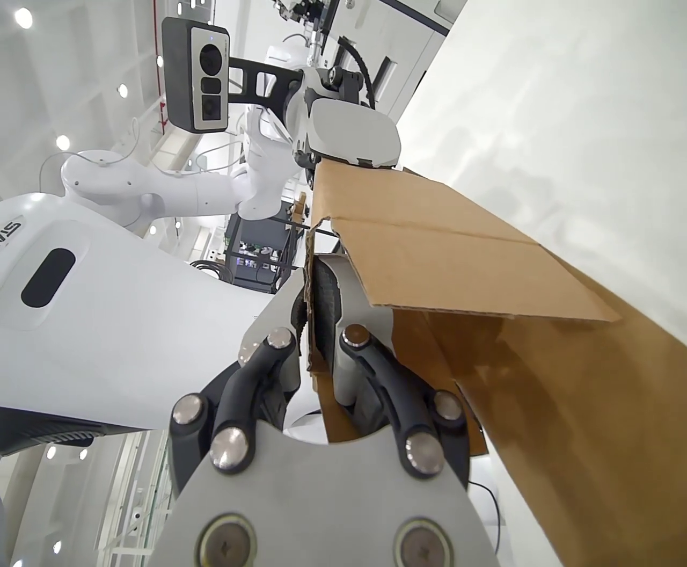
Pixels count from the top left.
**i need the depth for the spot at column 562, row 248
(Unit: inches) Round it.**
Roughly 9 in

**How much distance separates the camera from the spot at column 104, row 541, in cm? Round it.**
Roughly 330 cm

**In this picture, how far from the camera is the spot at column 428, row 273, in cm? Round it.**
Roughly 9 cm

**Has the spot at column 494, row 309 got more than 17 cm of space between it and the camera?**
No

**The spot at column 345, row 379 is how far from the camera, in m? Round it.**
Roughly 0.09 m

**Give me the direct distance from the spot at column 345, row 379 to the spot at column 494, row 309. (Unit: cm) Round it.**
Roughly 5 cm

